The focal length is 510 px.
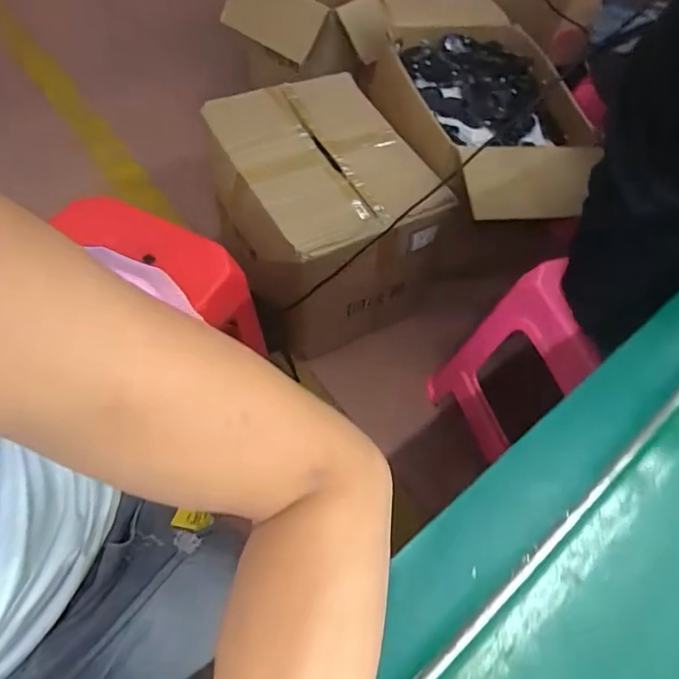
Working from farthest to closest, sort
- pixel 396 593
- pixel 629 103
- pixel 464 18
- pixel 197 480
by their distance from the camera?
pixel 464 18
pixel 629 103
pixel 396 593
pixel 197 480

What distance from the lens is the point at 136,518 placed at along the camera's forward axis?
47.1 centimetres

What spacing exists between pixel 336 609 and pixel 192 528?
0.287m

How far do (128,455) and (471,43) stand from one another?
59.13 inches

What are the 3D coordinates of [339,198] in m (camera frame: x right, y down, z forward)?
(0.002, -0.287, 0.998)

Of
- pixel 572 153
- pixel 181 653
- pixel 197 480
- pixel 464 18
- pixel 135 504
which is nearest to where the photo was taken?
pixel 197 480

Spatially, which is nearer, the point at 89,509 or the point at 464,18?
the point at 89,509

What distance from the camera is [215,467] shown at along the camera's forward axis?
0.235 m

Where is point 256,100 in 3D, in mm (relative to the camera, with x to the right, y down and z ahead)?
(-194, -563, 1149)

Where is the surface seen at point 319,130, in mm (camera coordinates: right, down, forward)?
(-45, -477, 1115)

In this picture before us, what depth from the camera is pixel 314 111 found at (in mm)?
1142

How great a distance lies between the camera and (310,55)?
5.250 ft

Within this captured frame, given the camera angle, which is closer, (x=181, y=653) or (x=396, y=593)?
(x=396, y=593)

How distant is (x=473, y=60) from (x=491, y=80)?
4.26 inches

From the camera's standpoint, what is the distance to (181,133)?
1968mm

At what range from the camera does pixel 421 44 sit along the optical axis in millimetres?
1321

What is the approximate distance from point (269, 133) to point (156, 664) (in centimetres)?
98.5

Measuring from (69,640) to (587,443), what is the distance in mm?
411

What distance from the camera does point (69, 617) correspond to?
1.371 feet

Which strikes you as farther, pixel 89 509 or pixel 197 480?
pixel 89 509

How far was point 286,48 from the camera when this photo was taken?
161.4 centimetres

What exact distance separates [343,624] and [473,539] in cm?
11.1

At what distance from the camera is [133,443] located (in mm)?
214
